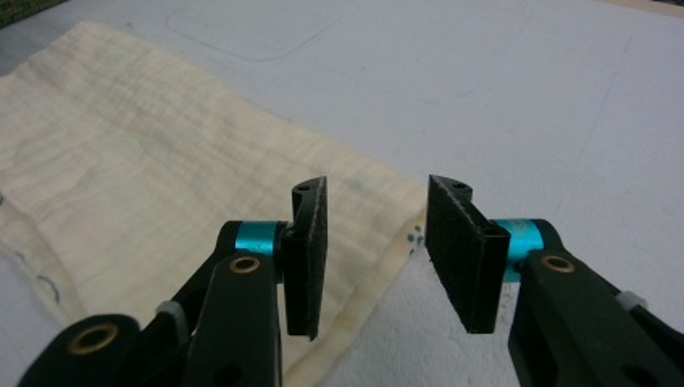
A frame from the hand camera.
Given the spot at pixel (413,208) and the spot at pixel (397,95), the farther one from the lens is the spot at pixel (397,95).
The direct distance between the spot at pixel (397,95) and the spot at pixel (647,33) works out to 8 in.
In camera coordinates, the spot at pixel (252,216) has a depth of 7 in.
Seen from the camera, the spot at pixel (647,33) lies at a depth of 10 in.
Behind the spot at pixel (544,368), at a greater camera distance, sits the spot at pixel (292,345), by 3 in.
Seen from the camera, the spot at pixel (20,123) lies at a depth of 9 in.
